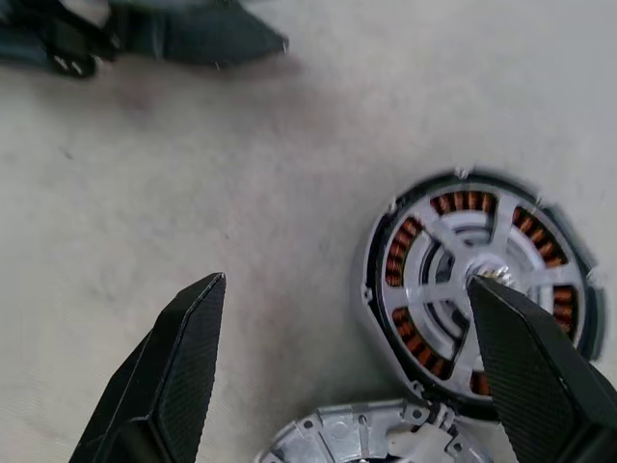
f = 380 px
Is the spot at (78, 328) nearer the camera than the spot at (595, 397), or is it the reverse?
a. the spot at (78, 328)
b. the spot at (595, 397)

b. the spot at (595, 397)

Is the spot at (413, 94) nearer the camera than the spot at (35, 53), or is it the reverse?
a. the spot at (35, 53)
b. the spot at (413, 94)

a. the spot at (35, 53)

Is the spot at (199, 85) nearer the camera than the spot at (346, 315), or is it the reverse?
a. the spot at (199, 85)
b. the spot at (346, 315)

b. the spot at (346, 315)

What's the distance from my viewpoint to the spot at (130, 267)?
a. 7 centimetres
b. 15 centimetres

b. 15 centimetres

Length of the straight line joining the spot at (130, 267) and the spot at (413, 94)?
a. 15 centimetres
b. 7 centimetres

a. 15 centimetres

